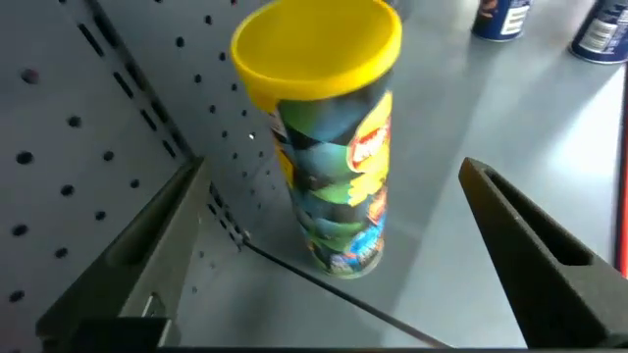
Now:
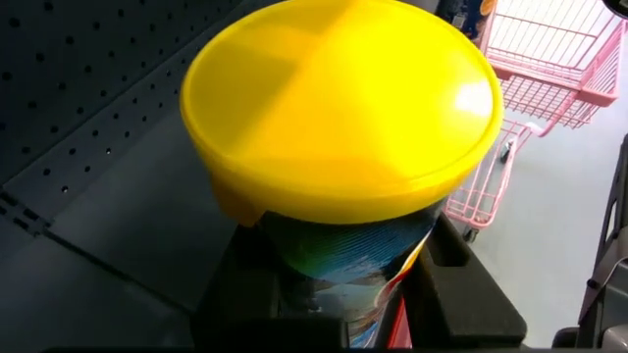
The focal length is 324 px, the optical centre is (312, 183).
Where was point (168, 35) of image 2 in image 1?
hidden
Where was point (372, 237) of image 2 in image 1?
on the gripper
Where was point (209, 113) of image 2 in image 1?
moved
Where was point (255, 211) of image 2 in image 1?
on the gripper
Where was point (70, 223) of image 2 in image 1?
[266, 236]
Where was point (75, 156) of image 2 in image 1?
[267, 177]
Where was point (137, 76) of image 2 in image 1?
hidden
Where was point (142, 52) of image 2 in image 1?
hidden
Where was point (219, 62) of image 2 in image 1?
moved
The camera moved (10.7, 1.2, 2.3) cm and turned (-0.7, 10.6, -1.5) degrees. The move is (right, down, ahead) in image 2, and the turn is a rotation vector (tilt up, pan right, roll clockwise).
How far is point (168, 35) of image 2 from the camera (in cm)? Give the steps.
In image 1: hidden, so can't triangulate
Estimated depth ≈ 33.3 cm
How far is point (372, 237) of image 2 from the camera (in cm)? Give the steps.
In image 1: it moves with the camera, so can't triangulate
Estimated depth ≈ 6.5 cm
